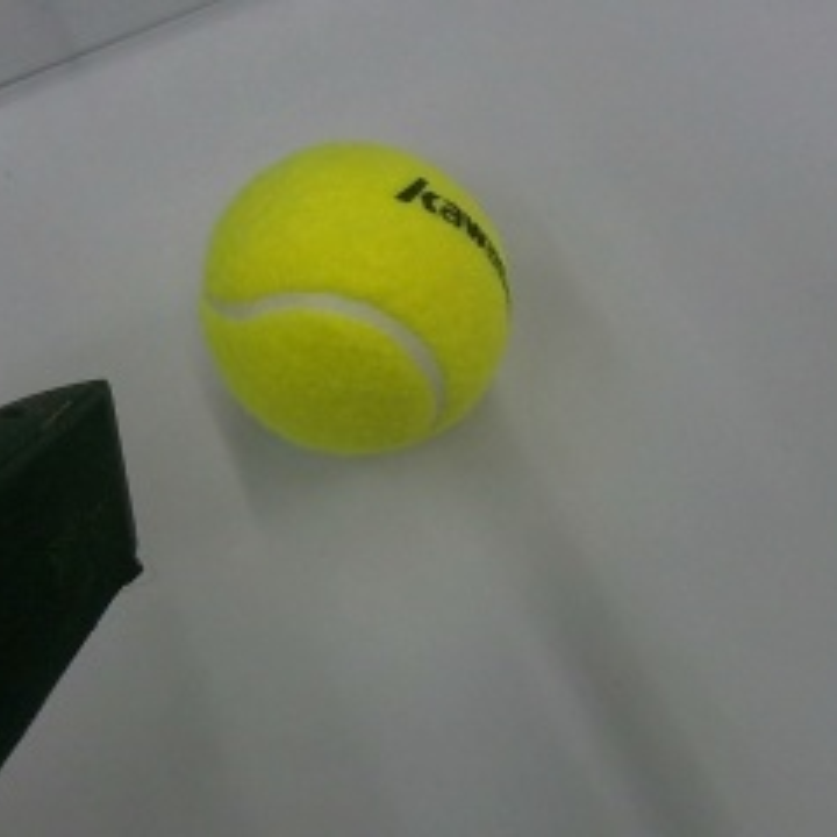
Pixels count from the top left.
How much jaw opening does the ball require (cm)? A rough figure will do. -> 6cm
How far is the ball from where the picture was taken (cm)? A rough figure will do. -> 13cm
